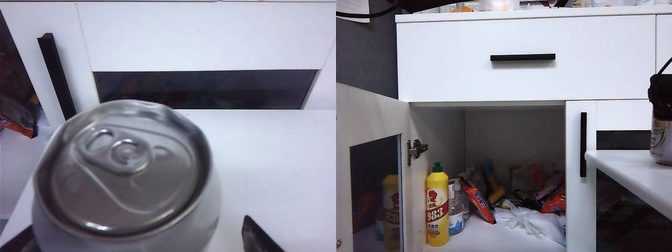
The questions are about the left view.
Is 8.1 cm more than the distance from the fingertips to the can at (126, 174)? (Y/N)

N

